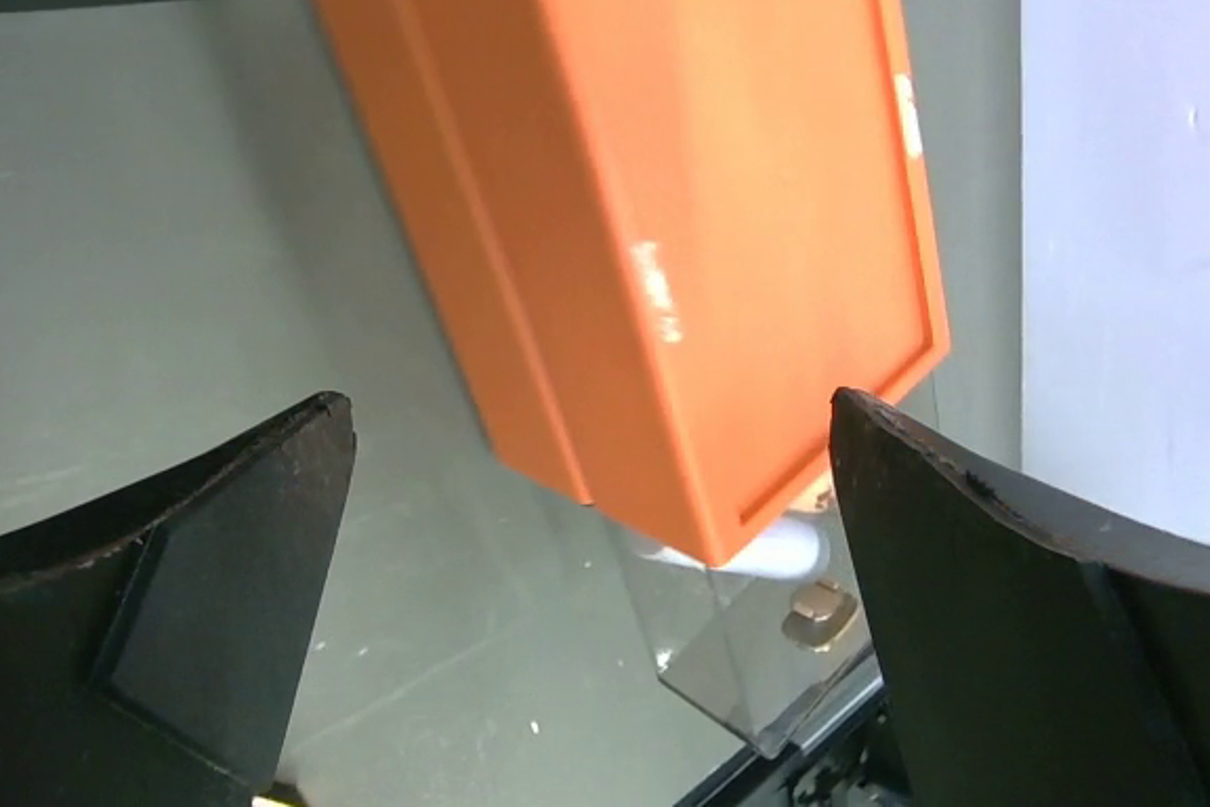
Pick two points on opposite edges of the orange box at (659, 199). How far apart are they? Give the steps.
Physical size: about 21.0 cm
Opposite edges: (417, 254), (919, 142)
Size in pixels = sqrt((919 - 417)^2 + (254 - 142)^2) = 514 px
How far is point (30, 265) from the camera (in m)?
0.27
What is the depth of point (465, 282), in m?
0.33
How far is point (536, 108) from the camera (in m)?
0.24
